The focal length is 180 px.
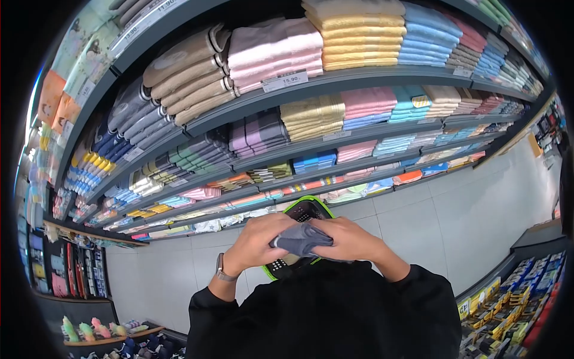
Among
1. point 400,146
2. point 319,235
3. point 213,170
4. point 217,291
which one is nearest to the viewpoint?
point 319,235

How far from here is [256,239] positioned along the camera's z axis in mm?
268

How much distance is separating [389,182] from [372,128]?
31.70 inches

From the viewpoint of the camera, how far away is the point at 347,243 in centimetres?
28.4

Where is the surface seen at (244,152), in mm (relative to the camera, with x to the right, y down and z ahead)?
(-178, -136, 613)

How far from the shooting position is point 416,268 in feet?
1.079

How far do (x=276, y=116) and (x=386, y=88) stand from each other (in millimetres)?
384

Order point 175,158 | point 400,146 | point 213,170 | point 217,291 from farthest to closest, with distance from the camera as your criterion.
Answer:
point 400,146, point 213,170, point 175,158, point 217,291

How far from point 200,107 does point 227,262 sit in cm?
35.5

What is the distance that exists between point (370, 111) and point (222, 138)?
1.621 ft

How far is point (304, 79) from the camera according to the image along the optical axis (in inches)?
13.67

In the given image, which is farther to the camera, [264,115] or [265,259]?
[264,115]

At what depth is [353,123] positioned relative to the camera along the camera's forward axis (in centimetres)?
57.2

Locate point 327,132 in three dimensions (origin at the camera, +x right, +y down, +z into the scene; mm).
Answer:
(109, -202, 596)

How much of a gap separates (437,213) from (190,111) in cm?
178.3

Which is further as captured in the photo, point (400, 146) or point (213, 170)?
point (400, 146)

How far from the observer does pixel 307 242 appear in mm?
259

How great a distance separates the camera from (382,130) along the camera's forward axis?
0.627 metres

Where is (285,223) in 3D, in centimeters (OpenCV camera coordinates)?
(-1.6, 5.0, 27.8)

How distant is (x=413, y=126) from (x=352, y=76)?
426 millimetres

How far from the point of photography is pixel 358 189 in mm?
1245

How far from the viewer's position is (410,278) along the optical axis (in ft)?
1.017
